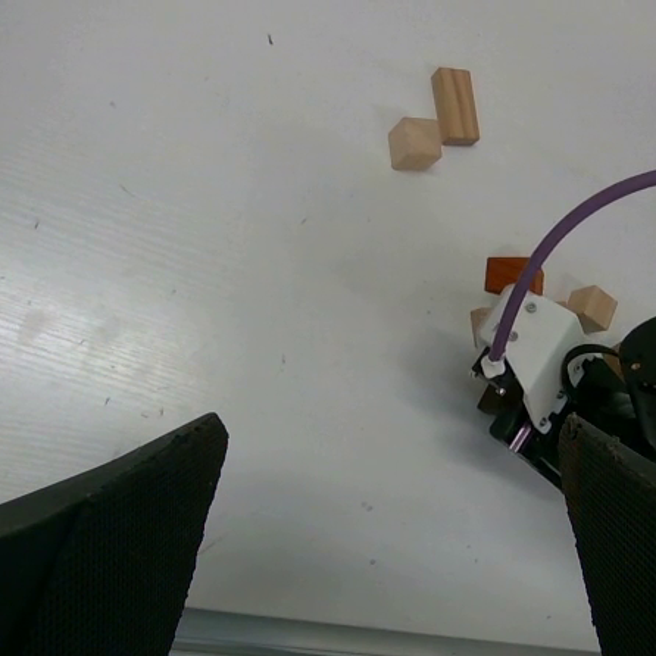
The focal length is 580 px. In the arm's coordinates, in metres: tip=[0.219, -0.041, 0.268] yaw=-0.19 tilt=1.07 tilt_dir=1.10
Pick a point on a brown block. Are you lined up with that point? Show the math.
Brown block: at (452, 88)
Going straight down, the gripper lands at: (228, 426)
Error right in the image ≈ 0.158 m
Error up in the image ≈ 0.270 m
Image right, in the arm's axes = (cos(yaw), sin(yaw)) = (cos(-0.19), sin(-0.19)) = (0.982, -0.189)
Image up, in the arm's axes = (-sin(yaw), cos(yaw)) = (0.189, 0.982)
Move = error right × image right + error up × image up = 0.158 × (0.982, -0.189) + 0.270 × (0.189, 0.982) = (0.206, 0.235) m
Target = tip + move = (0.219, -0.041) + (0.206, 0.235) = (0.425, 0.194) m
Distance to move = √(0.206² + 0.235²) = 0.313 m
Lined up (within 0.02 m)? 0.313 ≥ 0.02, so no
